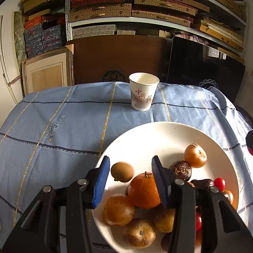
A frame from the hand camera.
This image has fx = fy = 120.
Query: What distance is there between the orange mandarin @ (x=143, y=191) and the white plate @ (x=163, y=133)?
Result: roughly 14.2 cm
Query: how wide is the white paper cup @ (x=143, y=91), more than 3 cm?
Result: yes
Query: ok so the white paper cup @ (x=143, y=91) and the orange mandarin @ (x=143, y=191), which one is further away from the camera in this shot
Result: the white paper cup
